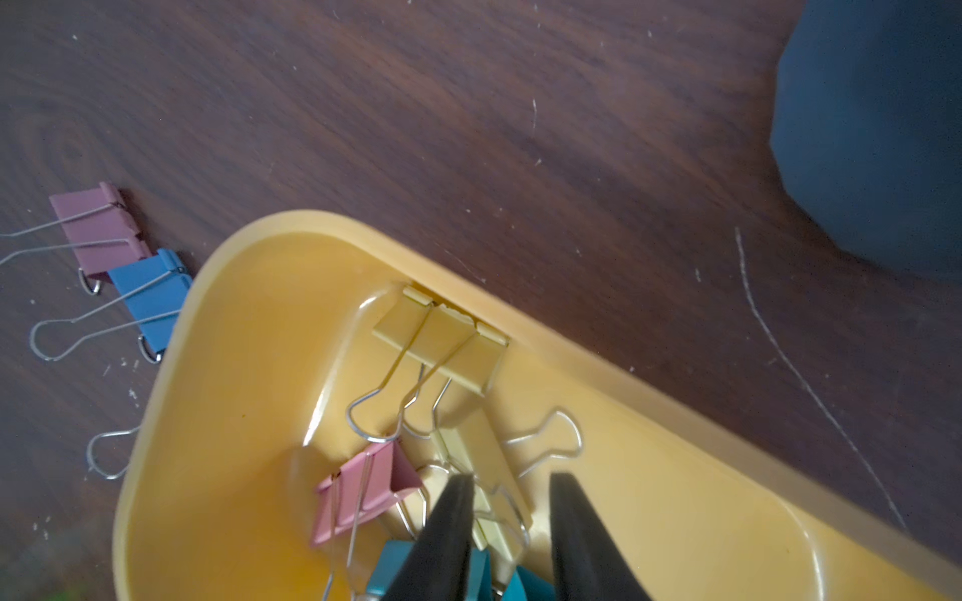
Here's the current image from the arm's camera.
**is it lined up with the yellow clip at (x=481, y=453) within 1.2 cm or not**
no

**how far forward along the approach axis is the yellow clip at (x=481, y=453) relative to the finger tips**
3.7 cm

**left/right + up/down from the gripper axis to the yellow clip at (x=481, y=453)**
left by 0.7 cm, down by 2.7 cm

